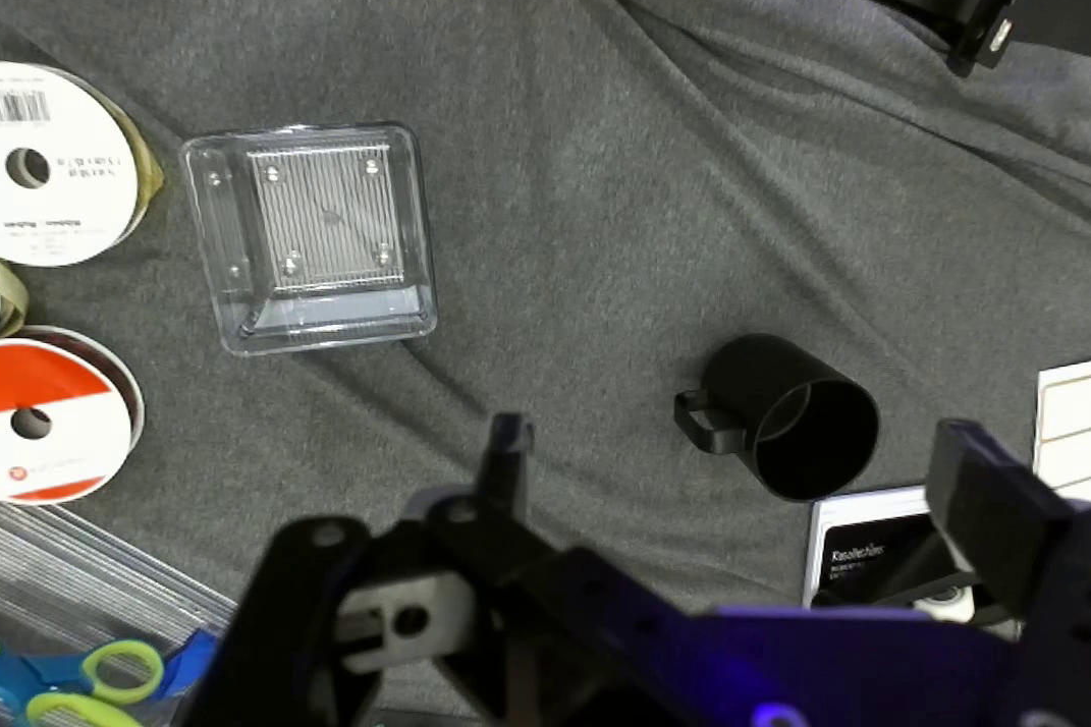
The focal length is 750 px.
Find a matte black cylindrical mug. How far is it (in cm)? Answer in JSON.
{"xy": [763, 387], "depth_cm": 46.8}
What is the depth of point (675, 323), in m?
0.517
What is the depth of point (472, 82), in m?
0.435
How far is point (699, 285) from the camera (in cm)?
51.1
